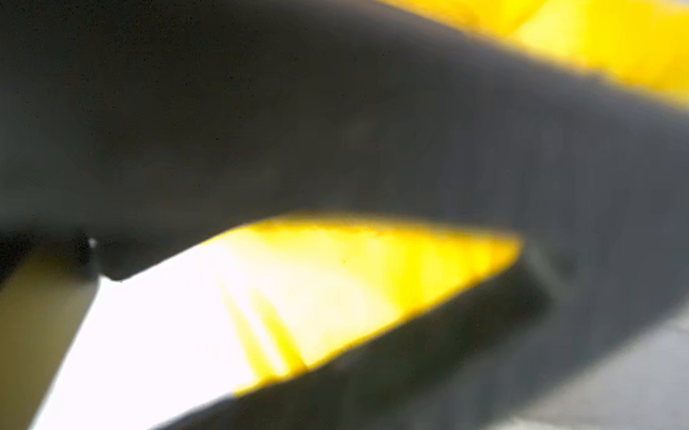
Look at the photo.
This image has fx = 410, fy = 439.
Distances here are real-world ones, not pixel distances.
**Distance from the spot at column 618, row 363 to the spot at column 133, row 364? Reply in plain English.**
It's about 6.3 in.

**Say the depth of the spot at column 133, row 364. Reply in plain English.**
I'd estimate 6.4 in.

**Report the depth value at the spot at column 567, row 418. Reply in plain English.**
3.1 in, roughly.

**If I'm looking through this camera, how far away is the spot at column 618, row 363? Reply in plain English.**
It's about 2.9 in away.

